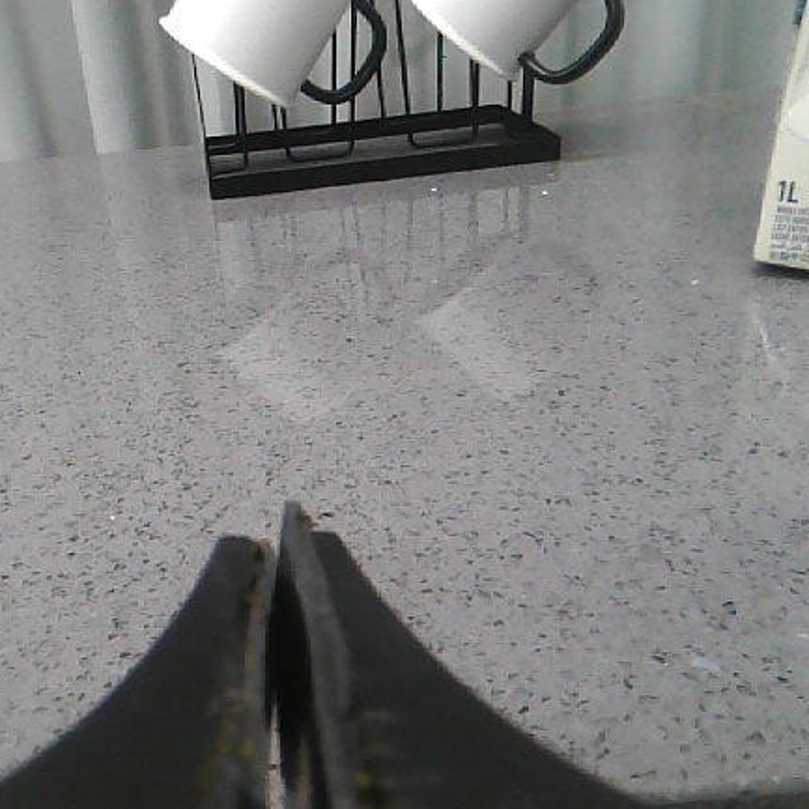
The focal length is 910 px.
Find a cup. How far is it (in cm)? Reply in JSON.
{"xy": [260, 30], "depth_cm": 50.8}
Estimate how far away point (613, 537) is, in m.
0.240
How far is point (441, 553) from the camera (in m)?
0.241
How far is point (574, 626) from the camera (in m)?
0.212
